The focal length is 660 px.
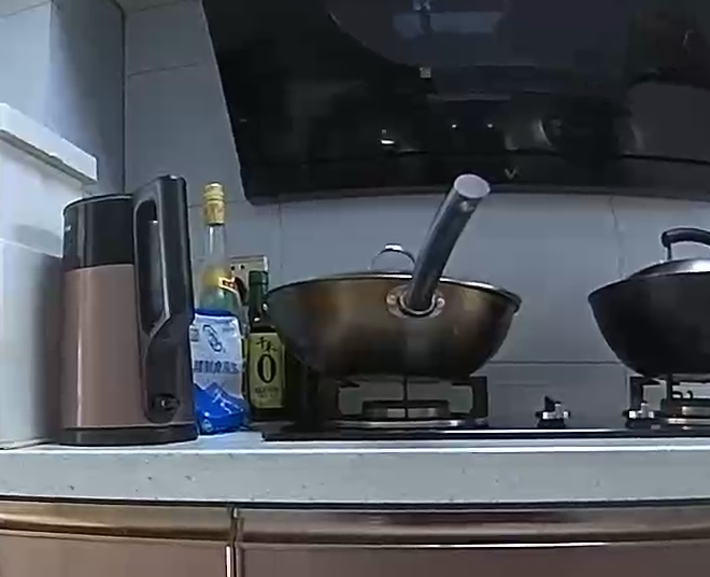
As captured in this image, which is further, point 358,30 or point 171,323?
point 358,30

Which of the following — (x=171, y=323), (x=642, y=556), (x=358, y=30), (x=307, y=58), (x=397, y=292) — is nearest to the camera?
(x=642, y=556)

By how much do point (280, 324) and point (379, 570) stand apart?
1.174 ft

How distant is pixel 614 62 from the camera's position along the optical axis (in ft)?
2.927

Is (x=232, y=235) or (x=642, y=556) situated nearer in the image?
(x=642, y=556)

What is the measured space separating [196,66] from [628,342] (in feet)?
3.033

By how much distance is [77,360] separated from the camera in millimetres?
623

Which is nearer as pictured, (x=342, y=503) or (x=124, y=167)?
(x=342, y=503)

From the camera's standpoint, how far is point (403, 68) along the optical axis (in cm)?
100.4

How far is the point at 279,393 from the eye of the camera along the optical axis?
41.13 inches

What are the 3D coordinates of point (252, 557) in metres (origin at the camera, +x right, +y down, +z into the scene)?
(-0.085, 0.232, 0.535)

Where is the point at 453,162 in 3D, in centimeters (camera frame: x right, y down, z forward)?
(17.1, -21.8, 111.0)

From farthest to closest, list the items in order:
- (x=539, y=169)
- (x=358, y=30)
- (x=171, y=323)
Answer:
(x=539, y=169) → (x=358, y=30) → (x=171, y=323)

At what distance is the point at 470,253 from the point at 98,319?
0.704m

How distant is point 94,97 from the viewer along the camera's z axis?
108.8 centimetres

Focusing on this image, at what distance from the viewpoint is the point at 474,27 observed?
889 millimetres

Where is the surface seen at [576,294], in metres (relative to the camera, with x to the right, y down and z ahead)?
(0.392, -0.005, 1.132)

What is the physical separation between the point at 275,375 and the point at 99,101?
23.16 inches

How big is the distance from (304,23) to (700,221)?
77.8 centimetres

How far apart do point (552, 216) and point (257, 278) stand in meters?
0.533

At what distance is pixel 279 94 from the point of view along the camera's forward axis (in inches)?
40.84

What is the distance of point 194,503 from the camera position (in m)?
0.545

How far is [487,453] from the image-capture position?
0.529 m
